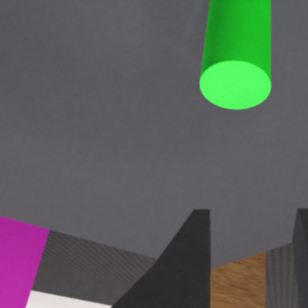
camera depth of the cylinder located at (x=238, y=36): 20.3 cm
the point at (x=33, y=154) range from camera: 49.6 cm
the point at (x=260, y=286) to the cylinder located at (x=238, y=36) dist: 161.0 cm
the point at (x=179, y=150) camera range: 44.1 cm
